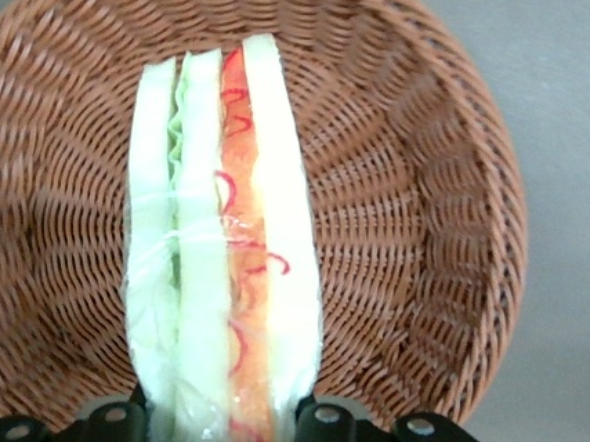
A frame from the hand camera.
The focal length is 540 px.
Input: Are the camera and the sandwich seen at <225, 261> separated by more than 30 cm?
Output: No.
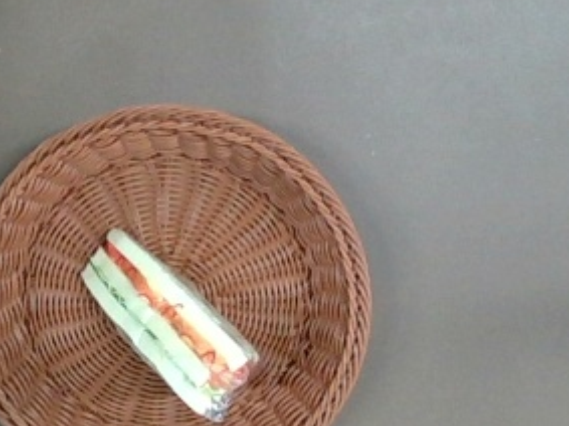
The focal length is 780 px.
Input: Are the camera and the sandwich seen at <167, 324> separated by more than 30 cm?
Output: Yes.
